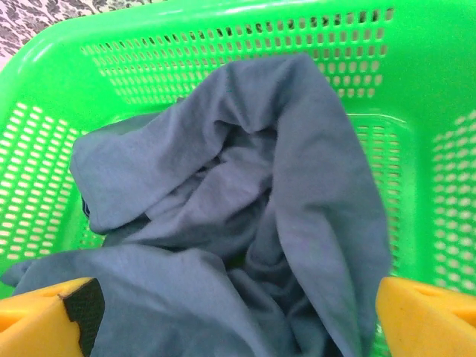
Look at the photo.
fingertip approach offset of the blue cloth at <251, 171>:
0.115 m
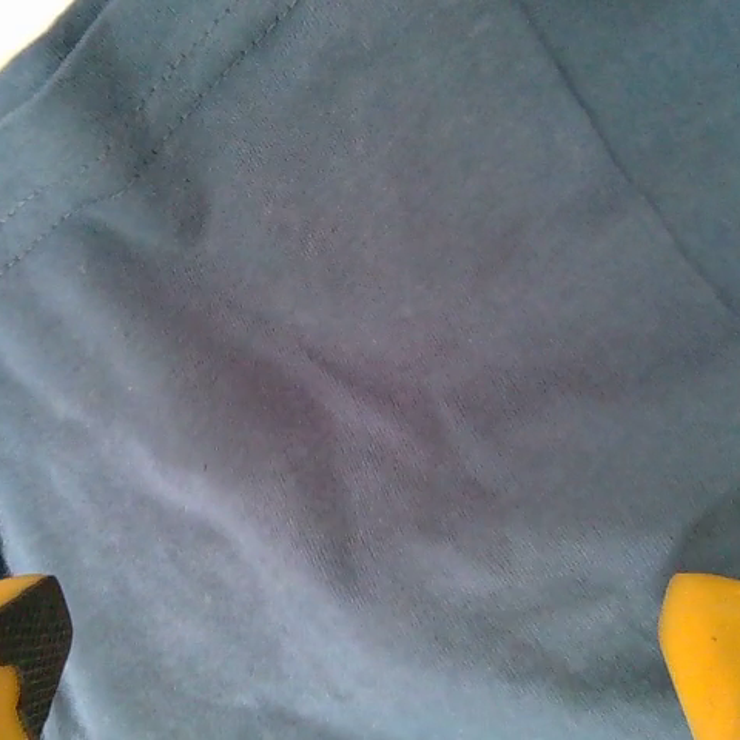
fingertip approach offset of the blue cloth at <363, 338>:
0.040 m
